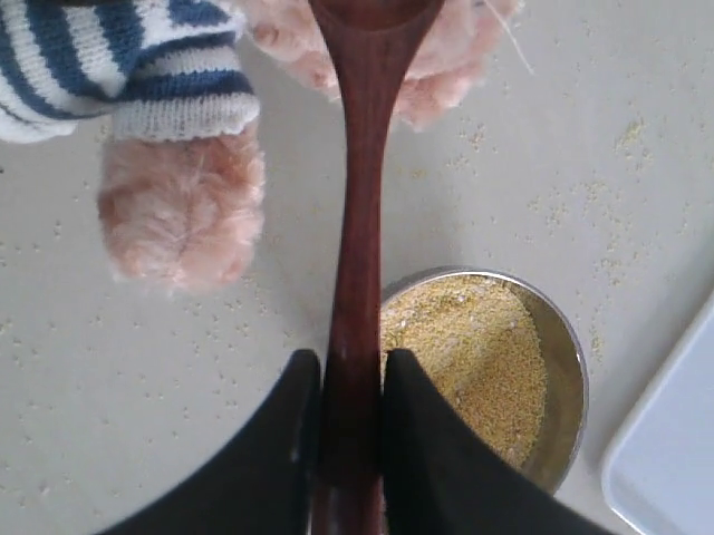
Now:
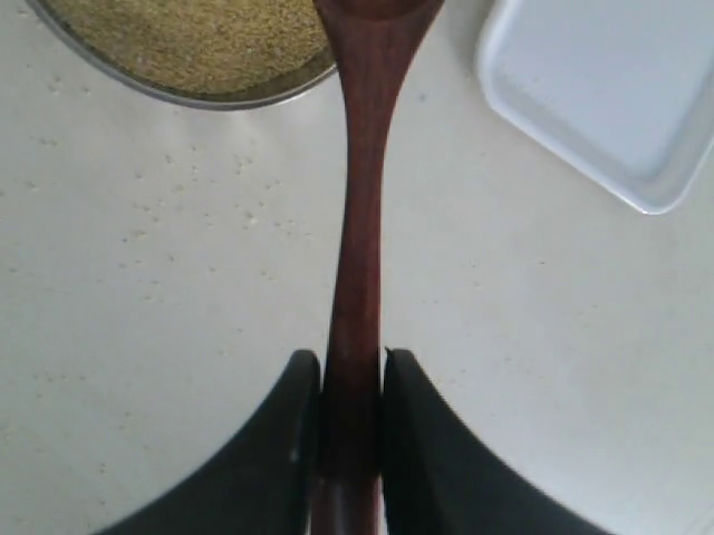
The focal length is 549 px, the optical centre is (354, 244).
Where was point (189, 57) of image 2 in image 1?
hidden
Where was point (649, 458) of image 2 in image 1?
out of view
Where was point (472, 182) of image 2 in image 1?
out of view
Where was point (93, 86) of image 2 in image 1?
hidden
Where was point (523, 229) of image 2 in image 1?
out of view
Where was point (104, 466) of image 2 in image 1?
out of view
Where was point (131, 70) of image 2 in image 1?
hidden
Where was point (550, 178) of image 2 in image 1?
out of view
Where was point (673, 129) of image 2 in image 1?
out of view
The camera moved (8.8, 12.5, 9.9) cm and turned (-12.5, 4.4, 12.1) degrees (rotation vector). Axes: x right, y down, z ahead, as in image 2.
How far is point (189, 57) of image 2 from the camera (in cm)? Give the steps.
Same point in image 1: hidden, so can't triangulate
Depth by eye ~ 20.4 cm
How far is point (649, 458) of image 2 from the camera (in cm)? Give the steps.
Same point in image 1: out of view, so can't triangulate
Depth by eye ~ 45.1 cm
